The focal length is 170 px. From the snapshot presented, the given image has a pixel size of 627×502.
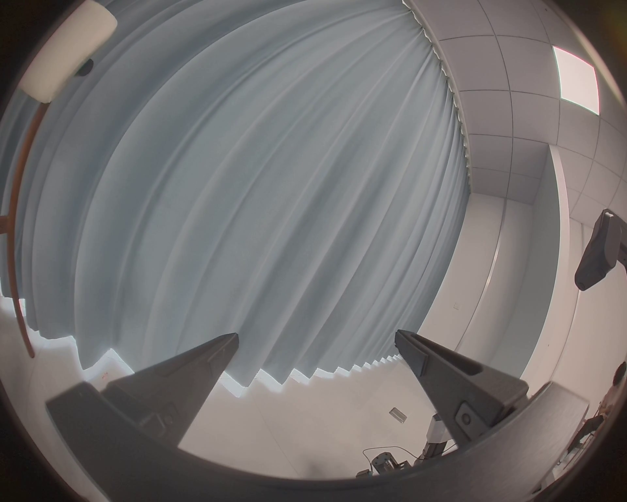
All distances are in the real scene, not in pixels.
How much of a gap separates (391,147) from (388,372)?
1.854m

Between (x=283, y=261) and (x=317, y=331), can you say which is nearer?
(x=283, y=261)

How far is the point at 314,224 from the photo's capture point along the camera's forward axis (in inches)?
22.22

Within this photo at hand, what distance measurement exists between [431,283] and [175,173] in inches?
85.96

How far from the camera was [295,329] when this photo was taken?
68.6 cm

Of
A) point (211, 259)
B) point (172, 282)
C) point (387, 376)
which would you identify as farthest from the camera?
point (387, 376)

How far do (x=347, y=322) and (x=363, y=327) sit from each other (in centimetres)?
25.0

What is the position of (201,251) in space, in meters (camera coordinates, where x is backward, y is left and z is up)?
(-0.407, 0.304, 0.001)

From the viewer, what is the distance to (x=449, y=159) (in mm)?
1156

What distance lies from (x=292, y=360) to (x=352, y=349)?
51.8 cm

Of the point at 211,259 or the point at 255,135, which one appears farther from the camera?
the point at 211,259

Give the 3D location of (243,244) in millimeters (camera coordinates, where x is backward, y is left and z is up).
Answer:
(-447, 196, 21)

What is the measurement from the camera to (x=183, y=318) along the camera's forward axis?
427 mm

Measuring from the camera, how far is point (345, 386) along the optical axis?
0.905 metres

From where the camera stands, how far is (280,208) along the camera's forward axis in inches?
17.64

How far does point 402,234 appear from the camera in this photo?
35.92 inches

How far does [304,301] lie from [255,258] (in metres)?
0.334

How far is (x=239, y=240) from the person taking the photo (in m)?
0.448

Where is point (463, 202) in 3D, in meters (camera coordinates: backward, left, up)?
(-1.825, -2.091, 0.689)

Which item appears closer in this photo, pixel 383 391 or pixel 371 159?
pixel 371 159

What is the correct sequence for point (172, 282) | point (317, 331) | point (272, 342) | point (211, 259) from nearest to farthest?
1. point (172, 282)
2. point (211, 259)
3. point (272, 342)
4. point (317, 331)

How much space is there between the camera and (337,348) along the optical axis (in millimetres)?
905

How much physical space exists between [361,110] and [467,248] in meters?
2.465
